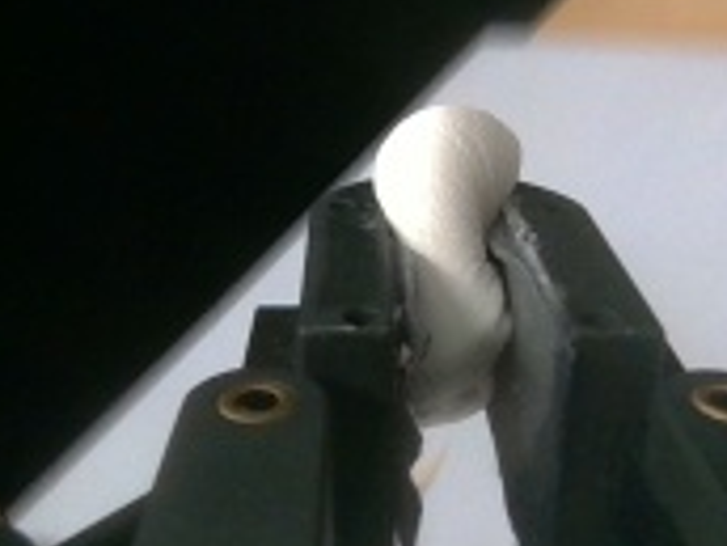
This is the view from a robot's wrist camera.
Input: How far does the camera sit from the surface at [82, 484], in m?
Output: 0.508
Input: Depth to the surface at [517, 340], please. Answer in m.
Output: 0.092
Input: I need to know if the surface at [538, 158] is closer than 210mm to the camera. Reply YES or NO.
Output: NO.
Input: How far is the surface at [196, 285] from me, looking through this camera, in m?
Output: 1.131
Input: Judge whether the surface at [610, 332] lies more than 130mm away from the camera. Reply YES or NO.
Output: NO.
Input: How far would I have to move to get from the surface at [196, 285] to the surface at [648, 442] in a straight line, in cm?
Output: 108.1
